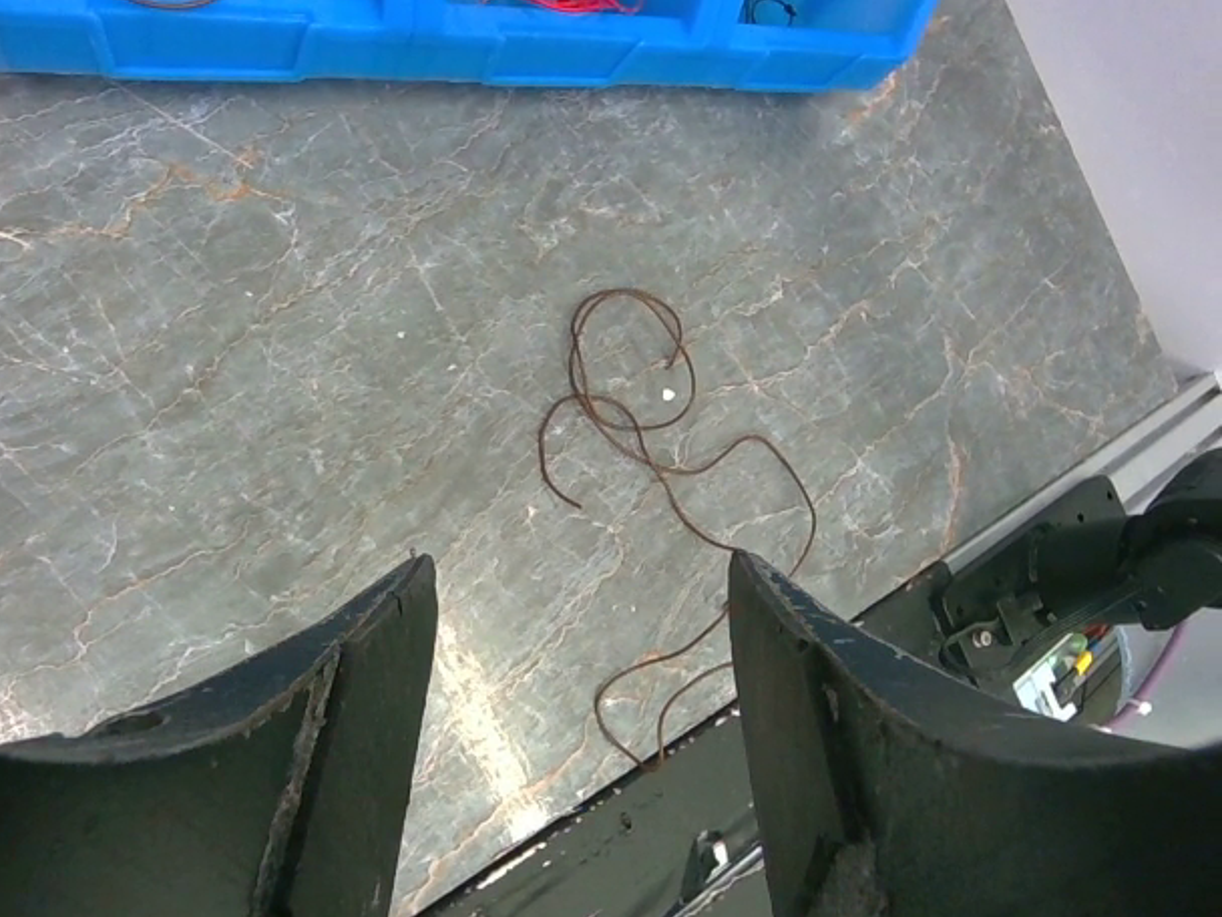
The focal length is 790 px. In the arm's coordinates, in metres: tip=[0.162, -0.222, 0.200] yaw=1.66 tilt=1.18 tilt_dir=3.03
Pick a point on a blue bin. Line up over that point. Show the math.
Blue bin: pixel (841, 41)
Going straight down, the gripper lands at: (375, 637)
Error right in the picture ≈ 0.219 m
Error up in the picture ≈ 0.323 m
Picture right, in the arm's axes = (cos(yaw), sin(yaw)) = (cos(1.66), sin(1.66)) = (-0.089, 0.996)
Picture up, in the arm's axes = (-sin(yaw), cos(yaw)) = (-0.996, -0.089)
Move = error right * picture right + error up * picture up = 0.219 * (-0.089, 0.996) + 0.323 * (-0.996, -0.089) = (-0.341, 0.189) m
New position = tip + move = (0.162, -0.222) + (-0.341, 0.189) = (-0.179, -0.033) m
Length of the move = sqrt((-0.341)^2 + 0.189^2) = 0.390 m
Lined up before moving (within 0.02 m)? 0.390 >= 0.02, so no
